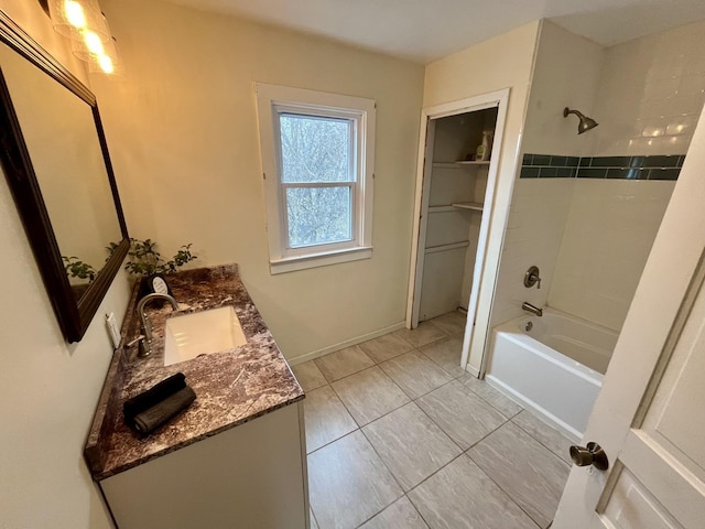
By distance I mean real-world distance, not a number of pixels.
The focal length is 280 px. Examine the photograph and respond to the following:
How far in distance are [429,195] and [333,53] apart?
129 centimetres

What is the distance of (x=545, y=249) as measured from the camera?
6.86 ft

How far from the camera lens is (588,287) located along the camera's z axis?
2098 millimetres

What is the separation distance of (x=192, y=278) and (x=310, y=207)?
91cm

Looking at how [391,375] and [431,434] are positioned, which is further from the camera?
[391,375]

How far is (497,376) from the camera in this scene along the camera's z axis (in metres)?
2.04

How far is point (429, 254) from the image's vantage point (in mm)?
2750

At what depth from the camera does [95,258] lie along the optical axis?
95 cm

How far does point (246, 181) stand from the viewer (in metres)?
1.74

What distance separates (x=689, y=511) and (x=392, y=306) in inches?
86.1

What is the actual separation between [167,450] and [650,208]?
8.89 feet

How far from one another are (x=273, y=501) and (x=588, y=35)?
2.80m

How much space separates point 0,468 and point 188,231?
1451mm

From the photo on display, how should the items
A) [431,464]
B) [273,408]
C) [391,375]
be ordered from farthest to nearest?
[391,375]
[431,464]
[273,408]

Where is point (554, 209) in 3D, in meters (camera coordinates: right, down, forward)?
(1.44, -0.39, 2.00)

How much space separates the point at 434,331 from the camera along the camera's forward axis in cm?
279

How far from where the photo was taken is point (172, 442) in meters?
0.75

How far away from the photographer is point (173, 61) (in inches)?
56.3

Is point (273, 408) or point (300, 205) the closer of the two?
point (273, 408)

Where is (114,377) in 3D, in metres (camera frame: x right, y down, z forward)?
(-0.76, 0.36, 0.89)

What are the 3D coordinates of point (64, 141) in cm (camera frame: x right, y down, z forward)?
(-88, -38, 86)

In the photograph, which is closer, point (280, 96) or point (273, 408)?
point (273, 408)

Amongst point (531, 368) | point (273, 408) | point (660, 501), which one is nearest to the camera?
point (660, 501)
